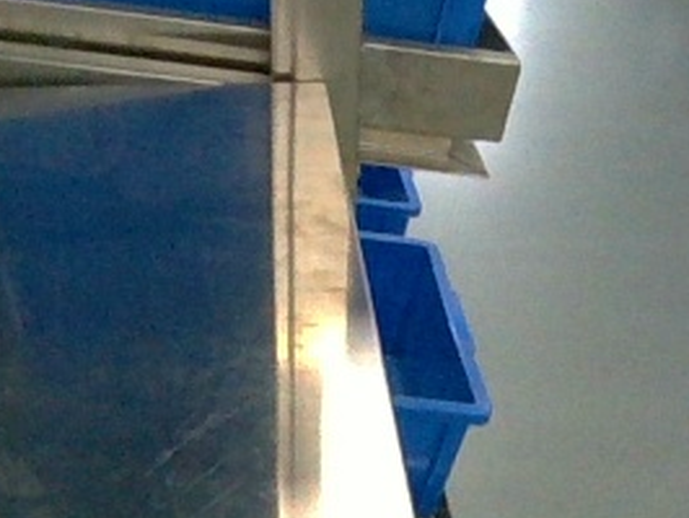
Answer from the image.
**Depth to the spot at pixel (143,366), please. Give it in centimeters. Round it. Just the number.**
46

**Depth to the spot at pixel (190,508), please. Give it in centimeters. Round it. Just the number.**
38

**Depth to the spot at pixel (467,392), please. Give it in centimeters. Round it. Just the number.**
112

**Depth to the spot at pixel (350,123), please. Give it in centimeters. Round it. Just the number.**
76

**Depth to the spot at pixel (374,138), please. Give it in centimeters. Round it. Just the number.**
86

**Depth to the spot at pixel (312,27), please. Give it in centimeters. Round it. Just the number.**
73

